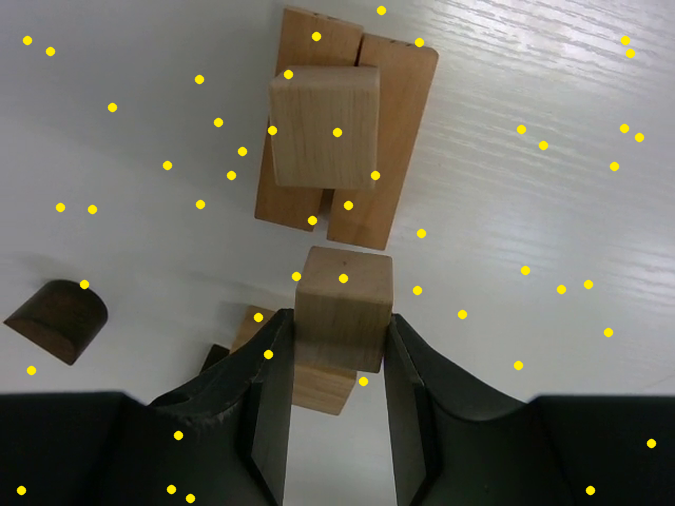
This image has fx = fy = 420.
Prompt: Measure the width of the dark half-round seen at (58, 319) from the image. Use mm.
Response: 34 mm

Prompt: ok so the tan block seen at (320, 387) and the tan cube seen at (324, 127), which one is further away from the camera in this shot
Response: The tan block

